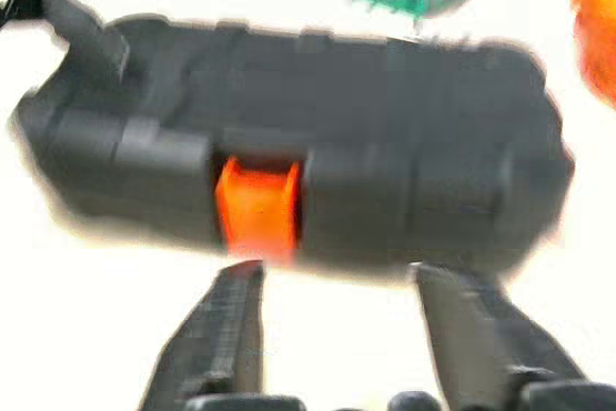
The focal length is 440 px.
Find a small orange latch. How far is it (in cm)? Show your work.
Position in the image: (255, 200)
Edges: (217, 203), (297, 212)
Span in the image = sqrt((297 - 217)**2 + (212 - 203)**2) = 81 px
Physical span ~ 2.9 cm
Distance from the camera = focal length * physical span / span in the image = 440 * 2.9 / 81 = 15.8 cm
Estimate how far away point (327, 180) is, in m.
0.143
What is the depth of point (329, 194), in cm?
14.5
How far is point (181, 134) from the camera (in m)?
0.149
